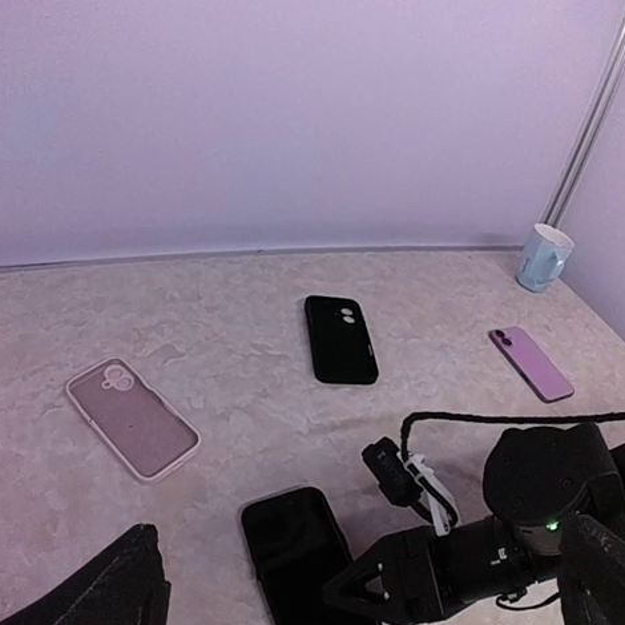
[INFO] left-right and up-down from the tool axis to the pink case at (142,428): Left 0.206 m / down 0.190 m.
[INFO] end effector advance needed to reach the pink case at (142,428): 0.265 m.
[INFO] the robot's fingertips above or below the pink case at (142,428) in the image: Below.
